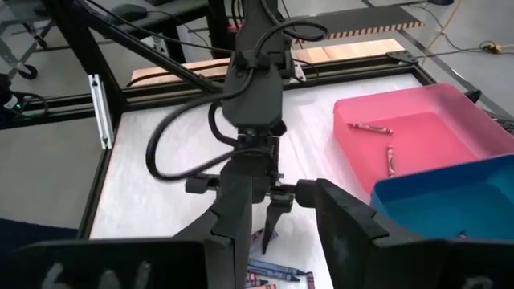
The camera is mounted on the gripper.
* **fingertips to the dark blue crayon @ 265,272:** 0.284 m.
